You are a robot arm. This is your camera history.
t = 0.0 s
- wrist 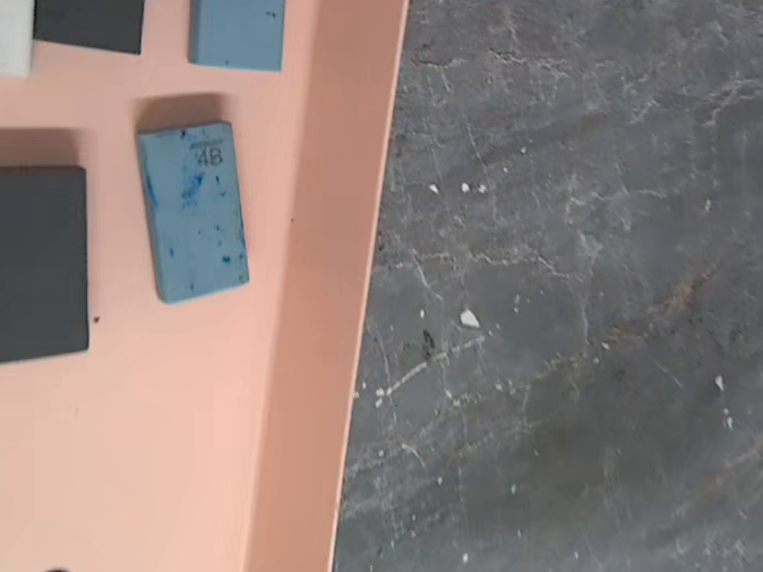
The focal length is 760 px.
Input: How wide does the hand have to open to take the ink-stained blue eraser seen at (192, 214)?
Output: About 2.4 cm.
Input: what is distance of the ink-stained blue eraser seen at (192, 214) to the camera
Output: About 20.4 cm.
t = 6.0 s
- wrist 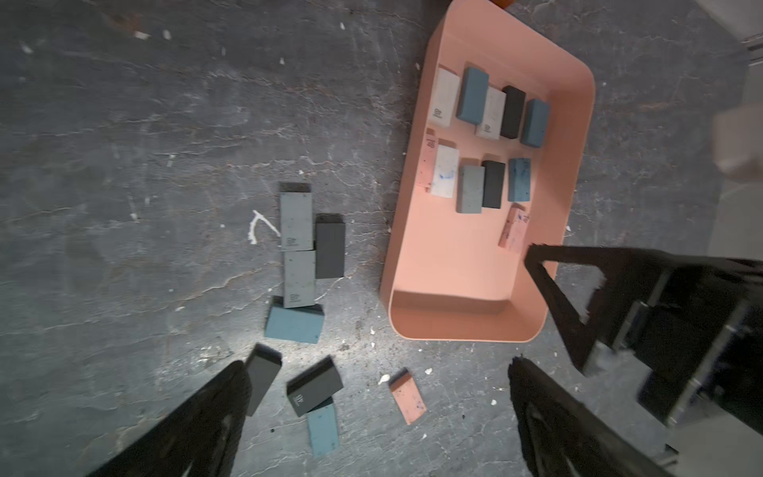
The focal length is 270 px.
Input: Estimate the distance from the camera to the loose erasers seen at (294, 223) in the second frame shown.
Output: About 21.1 cm.
